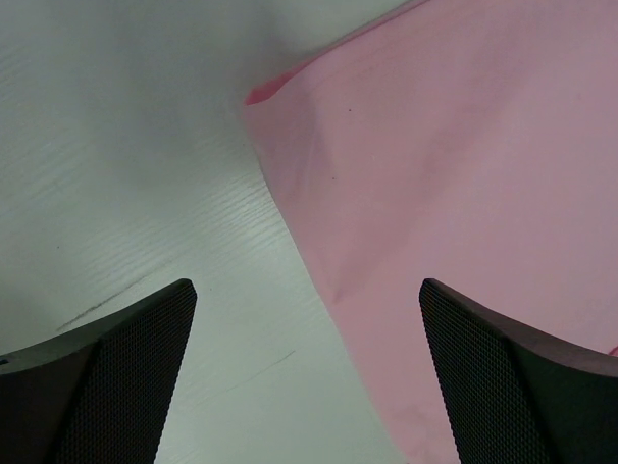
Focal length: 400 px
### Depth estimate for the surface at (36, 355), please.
That's 7.7 centimeters.

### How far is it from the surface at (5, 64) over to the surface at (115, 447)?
My estimate is 15.2 centimeters.

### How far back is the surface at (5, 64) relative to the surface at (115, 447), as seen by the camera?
Roughly 6.7 centimeters.

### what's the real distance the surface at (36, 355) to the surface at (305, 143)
roughly 15.4 centimeters

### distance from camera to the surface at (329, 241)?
It's roughly 23.4 centimeters from the lens.

